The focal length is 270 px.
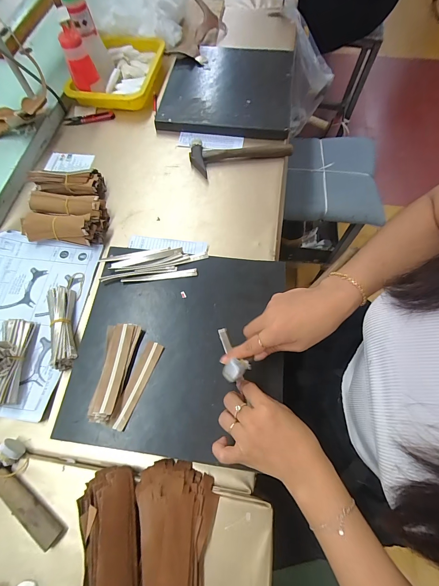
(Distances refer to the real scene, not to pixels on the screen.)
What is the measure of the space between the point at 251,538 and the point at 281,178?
23.50 inches

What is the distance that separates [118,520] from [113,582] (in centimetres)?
4.9

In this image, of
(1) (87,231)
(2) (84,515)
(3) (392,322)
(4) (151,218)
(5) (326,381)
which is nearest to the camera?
(3) (392,322)

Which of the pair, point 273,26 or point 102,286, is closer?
point 102,286

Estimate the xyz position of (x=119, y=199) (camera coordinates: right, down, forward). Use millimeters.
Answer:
(-200, -185, 540)

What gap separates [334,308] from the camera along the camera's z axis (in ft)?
1.022

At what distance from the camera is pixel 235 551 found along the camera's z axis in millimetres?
322

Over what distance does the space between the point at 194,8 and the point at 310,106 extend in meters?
0.508

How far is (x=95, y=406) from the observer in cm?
35.4

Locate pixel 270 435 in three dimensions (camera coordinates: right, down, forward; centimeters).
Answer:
(5.6, 15.4, 29.4)

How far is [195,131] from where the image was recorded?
0.611 m

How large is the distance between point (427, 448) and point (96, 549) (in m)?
0.336

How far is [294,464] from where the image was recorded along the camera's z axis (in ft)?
0.943

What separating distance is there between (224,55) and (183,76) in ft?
0.412

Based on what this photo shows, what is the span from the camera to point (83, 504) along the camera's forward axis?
0.318 metres

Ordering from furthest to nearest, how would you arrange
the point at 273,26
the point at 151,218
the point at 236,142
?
1. the point at 273,26
2. the point at 236,142
3. the point at 151,218

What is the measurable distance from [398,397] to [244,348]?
16.5cm

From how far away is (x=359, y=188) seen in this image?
817 mm

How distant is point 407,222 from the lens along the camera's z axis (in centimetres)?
34.3

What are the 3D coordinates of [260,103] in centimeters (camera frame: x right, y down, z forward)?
(9.5, -43.6, 62.7)

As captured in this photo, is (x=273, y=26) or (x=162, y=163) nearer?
(x=162, y=163)

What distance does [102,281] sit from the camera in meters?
0.439

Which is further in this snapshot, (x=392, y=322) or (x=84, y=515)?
(x=84, y=515)
